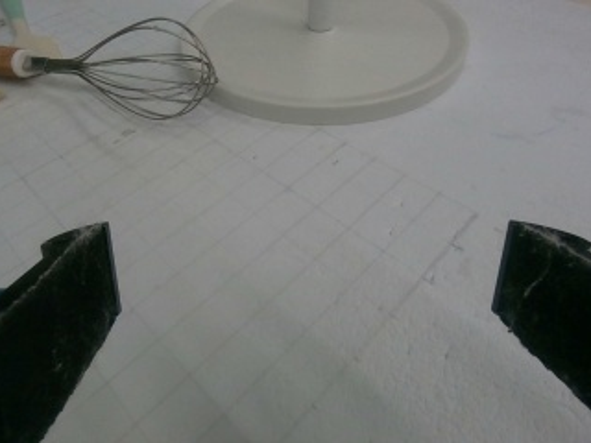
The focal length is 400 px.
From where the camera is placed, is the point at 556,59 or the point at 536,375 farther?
the point at 556,59

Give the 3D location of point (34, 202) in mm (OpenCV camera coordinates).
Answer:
(-139, -10, 202)

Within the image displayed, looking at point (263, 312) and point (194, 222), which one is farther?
point (194, 222)

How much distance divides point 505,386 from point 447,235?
0.067 m

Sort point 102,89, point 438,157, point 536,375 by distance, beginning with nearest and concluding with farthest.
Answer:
point 536,375 → point 438,157 → point 102,89

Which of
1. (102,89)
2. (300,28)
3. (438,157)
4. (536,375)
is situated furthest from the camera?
(300,28)

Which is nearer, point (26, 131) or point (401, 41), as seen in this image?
point (26, 131)

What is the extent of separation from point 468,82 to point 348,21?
10.1cm

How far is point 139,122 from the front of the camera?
0.245 m

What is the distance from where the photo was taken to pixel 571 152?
224mm

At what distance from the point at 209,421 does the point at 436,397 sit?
79 millimetres

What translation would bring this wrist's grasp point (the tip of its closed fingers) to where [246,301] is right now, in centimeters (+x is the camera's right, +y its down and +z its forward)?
(-2.0, 2.7, 5.3)

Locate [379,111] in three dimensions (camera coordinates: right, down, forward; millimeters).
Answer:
(49, -65, 240)

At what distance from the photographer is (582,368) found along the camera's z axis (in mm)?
73

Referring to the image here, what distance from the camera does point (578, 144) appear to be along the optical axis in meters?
0.228

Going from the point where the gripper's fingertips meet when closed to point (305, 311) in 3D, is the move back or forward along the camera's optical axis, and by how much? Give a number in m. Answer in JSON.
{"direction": "forward", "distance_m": 0.051}

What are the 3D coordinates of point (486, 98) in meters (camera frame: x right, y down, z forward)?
(0.117, -0.076, 0.257)

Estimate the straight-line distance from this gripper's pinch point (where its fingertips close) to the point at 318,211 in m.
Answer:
0.087

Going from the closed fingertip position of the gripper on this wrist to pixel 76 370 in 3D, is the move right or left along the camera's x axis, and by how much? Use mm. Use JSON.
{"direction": "left", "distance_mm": 40}

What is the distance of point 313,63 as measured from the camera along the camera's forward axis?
0.266m

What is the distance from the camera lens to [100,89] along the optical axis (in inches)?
10.52

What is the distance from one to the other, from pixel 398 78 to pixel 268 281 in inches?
6.21

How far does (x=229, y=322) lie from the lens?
0.525 feet

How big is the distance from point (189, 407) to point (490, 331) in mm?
116

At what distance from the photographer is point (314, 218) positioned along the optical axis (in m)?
0.195

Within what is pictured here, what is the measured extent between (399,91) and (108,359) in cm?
20.9

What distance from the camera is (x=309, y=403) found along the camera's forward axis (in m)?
0.141
